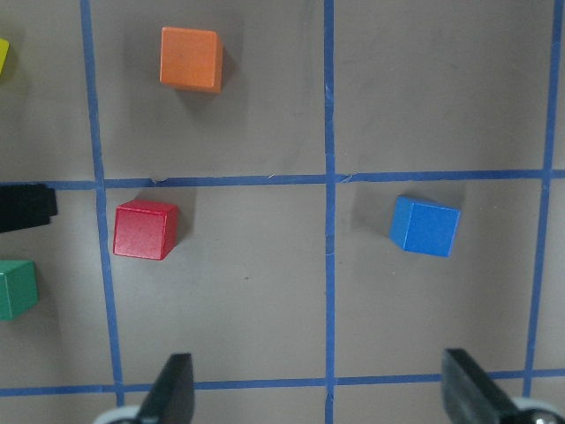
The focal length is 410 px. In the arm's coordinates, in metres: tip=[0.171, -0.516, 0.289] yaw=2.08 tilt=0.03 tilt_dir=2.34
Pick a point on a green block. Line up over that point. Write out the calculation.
Green block: at (18, 287)
Spot straight below the gripper: (288, 237)
Error right in the picture ≈ -0.280 m
Error up in the picture ≈ -0.042 m
Picture right, in the arm's axes = (cos(yaw), sin(yaw)) = (cos(2.08), sin(2.08)) = (-0.487, 0.873)
Picture up, in the arm's axes = (-sin(yaw), cos(yaw)) = (-0.873, -0.487)
Move = error right × picture right + error up × picture up = -0.280 × (-0.487, 0.873) + (-0.042) × (-0.873, -0.487) = (0.173, -0.224) m
Goal = tip + move = (0.171, -0.516) + (0.173, -0.224) = (0.344, -0.740) m
Distance to move = √(0.173² + (-0.224)²) = 0.283 m
Lined up to begin with (within 0.02 m)? 0.283 ≥ 0.02, so no
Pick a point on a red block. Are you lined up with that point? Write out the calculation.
Red block: at (146, 224)
Spot straight below the gripper: (288, 237)
Error right in the picture ≈ -0.139 m
Error up in the picture ≈ 0.024 m
Picture right, in the arm's axes = (cos(yaw), sin(yaw)) = (cos(2.08), sin(2.08)) = (-0.487, 0.873)
Picture up, in the arm's axes = (-sin(yaw), cos(yaw)) = (-0.873, -0.487)
Move = error right × picture right + error up × picture up = -0.139 × (-0.487, 0.873) + 0.024 × (-0.873, -0.487) = (0.047, -0.133) m
Goal = tip + move = (0.171, -0.516) + (0.047, -0.133) = (0.218, -0.649) m
Distance to move = √(0.047² + (-0.133)²) = 0.141 m
Lined up (within 0.02 m)? 0.141 ≥ 0.02, so no
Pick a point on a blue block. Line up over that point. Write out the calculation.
Blue block: at (425, 225)
Spot straight below the gripper: (288, 237)
Error right in the picture ≈ 0.132 m
Error up in the picture ≈ 0.017 m
Picture right, in the arm's axes = (cos(yaw), sin(yaw)) = (cos(2.08), sin(2.08)) = (-0.487, 0.873)
Picture up, in the arm's axes = (-sin(yaw), cos(yaw)) = (-0.873, -0.487)
Move = error right × picture right + error up × picture up = 0.132 × (-0.487, 0.873) + 0.017 × (-0.873, -0.487) = (-0.079, 0.107) m
Goal = tip + move = (0.171, -0.516) + (-0.079, 0.107) = (0.092, -0.409) m
Distance to move = √((-0.079)² + 0.107²) = 0.133 m
Lined up to begin with (within 0.02 m)? 0.133 ≥ 0.02, so no
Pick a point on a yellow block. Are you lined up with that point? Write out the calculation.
Yellow block: at (4, 44)
Spot straight below the gripper: (288, 237)
Error right in the picture ≈ -0.277 m
Error up in the picture ≈ 0.202 m
Picture right, in the arm's axes = (cos(yaw), sin(yaw)) = (cos(2.08), sin(2.08)) = (-0.487, 0.873)
Picture up, in the arm's axes = (-sin(yaw), cos(yaw)) = (-0.873, -0.487)
Move = error right × picture right + error up × picture up = -0.277 × (-0.487, 0.873) + 0.202 × (-0.873, -0.487) = (-0.041, -0.340) m
Goal = tip + move = (0.171, -0.516) + (-0.041, -0.340) = (0.130, -0.856) m
Distance to move = √((-0.041)² + (-0.340)²) = 0.342 m
Lined up (within 0.02 m)? 0.342 ≥ 0.02, so no
